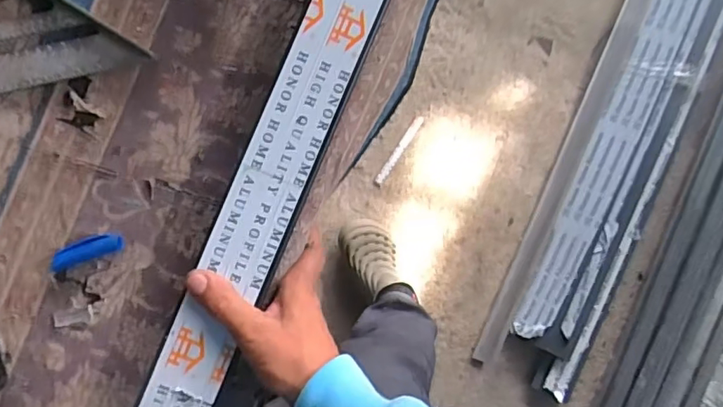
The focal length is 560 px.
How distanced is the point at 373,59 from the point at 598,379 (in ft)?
3.56

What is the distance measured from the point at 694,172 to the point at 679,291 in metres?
0.27

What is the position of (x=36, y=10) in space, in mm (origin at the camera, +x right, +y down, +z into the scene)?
(-251, -149, 432)

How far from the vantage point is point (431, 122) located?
1.24 metres

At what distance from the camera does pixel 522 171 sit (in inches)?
49.53

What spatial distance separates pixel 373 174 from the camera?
1.22 meters

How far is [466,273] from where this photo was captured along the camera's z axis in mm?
1234

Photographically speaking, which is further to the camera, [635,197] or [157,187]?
[635,197]

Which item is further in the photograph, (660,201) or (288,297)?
(660,201)

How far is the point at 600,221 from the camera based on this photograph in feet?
4.07

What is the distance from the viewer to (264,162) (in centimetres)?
42.3

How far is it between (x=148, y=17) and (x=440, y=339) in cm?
97.5

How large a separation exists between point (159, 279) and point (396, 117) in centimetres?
86.1

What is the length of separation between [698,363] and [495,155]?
66.5 cm

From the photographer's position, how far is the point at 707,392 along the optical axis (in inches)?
50.45

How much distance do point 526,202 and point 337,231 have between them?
43.0 centimetres

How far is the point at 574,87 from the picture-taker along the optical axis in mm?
1275

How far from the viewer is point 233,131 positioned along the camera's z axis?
44.8 cm

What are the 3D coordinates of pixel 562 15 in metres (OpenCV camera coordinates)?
(0.463, -0.432, 1.288)

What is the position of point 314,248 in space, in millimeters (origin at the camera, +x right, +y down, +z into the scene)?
(-40, 39, 482)

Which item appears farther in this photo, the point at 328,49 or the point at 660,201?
the point at 660,201
